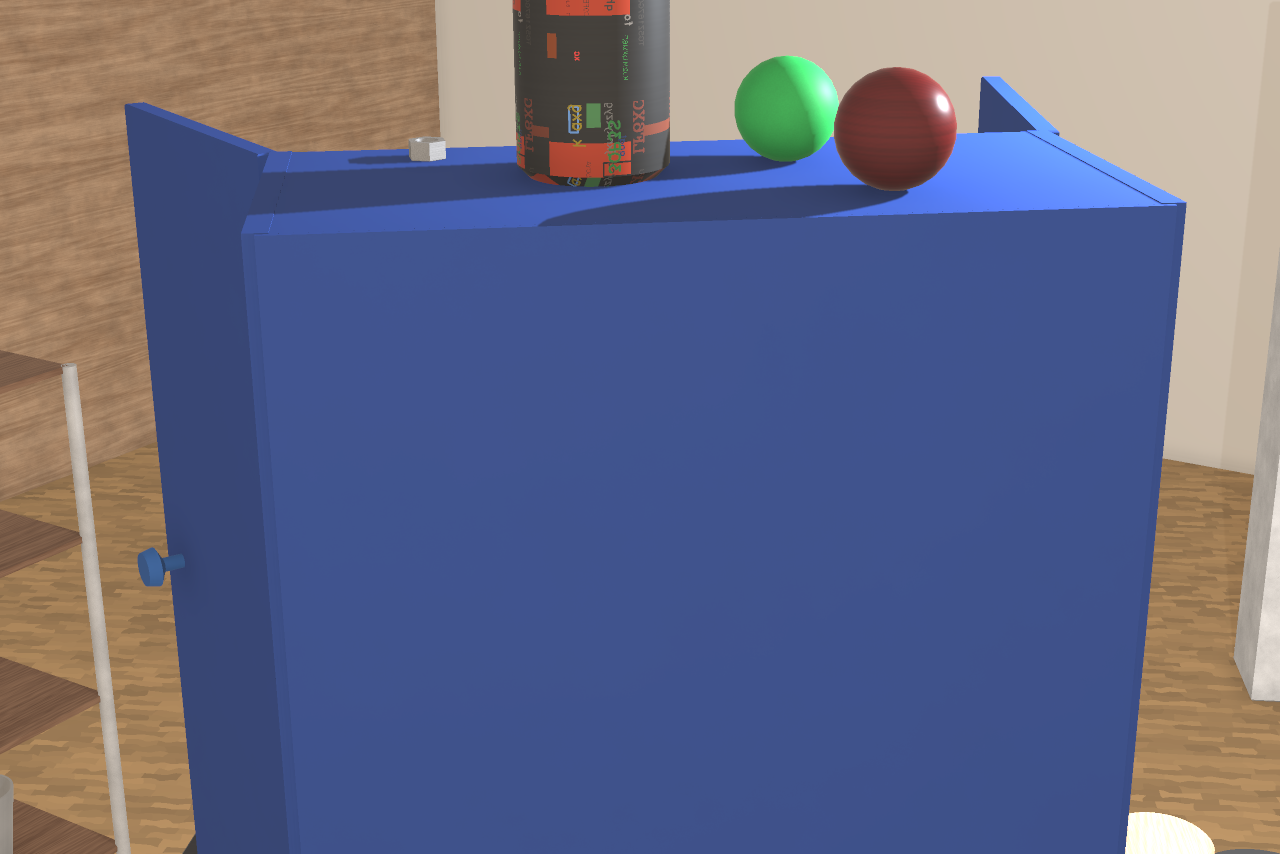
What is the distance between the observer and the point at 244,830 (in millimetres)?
1280

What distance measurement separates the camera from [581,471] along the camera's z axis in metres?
0.896

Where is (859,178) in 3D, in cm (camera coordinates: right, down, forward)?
(11.0, -12.5, 91.7)

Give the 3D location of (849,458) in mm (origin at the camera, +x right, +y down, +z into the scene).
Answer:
(105, 16, 912)

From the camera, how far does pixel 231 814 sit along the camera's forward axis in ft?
4.258

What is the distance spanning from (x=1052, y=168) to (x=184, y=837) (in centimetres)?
237.6

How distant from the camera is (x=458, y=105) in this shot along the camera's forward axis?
5549mm

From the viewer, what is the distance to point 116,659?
3607mm

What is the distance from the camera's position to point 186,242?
1151mm

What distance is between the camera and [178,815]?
10.022 ft

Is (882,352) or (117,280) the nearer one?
(882,352)

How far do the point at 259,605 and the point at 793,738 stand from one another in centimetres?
38.7

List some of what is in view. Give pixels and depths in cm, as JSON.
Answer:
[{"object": "nut", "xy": [427, 149], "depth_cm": 100.3}]

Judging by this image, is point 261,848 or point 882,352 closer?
point 882,352

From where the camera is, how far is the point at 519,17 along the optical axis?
0.926 meters

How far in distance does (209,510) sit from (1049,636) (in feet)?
1.851

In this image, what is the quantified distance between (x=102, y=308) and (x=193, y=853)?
3301 mm
